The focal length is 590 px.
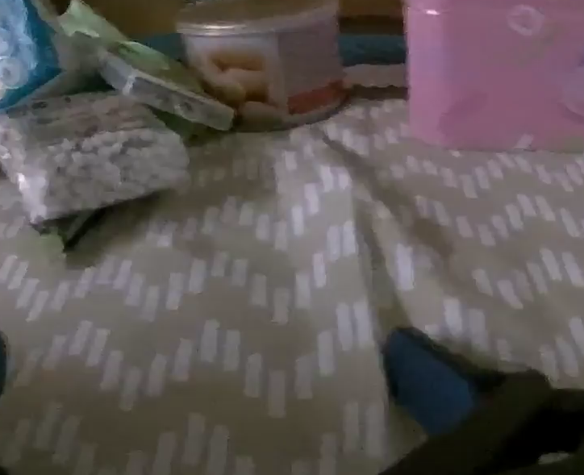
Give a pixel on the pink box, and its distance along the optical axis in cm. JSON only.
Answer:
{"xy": [573, 76], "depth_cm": 20.0}

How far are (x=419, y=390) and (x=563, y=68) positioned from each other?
0.145 meters

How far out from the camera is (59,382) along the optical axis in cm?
14.6

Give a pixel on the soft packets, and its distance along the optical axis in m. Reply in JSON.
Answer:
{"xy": [87, 152], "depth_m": 0.191}

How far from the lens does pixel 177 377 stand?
146 mm

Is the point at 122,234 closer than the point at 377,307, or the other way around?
the point at 377,307

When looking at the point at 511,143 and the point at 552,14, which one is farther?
the point at 511,143

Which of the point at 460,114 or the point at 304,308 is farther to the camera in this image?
the point at 460,114

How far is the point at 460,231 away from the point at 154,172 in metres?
0.105

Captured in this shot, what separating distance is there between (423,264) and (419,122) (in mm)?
90

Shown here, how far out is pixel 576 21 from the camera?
0.620ft

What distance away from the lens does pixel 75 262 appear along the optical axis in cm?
19.2

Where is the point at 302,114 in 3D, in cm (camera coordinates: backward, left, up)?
(-25.4, -0.5, 5.2)

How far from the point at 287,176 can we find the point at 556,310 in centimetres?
11.4

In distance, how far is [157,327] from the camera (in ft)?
0.530

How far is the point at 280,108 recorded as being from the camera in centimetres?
25.0

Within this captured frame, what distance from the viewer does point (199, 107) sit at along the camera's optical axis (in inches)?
9.67

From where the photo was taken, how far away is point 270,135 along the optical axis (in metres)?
0.256

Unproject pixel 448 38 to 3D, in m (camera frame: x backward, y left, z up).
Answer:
(-0.208, -0.060, 0.071)
